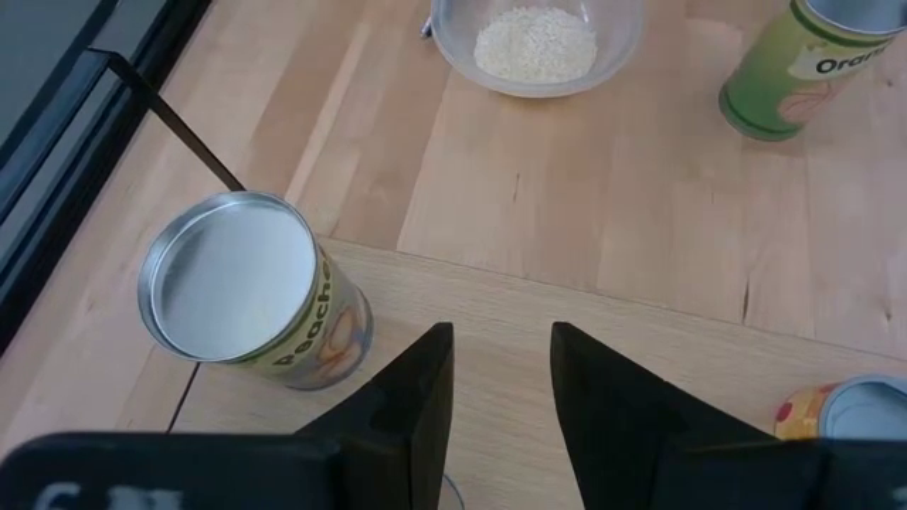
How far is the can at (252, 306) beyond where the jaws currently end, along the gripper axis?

Roughly 5.7 centimeters ahead of the tips.

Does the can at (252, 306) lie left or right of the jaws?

Hmm, left.

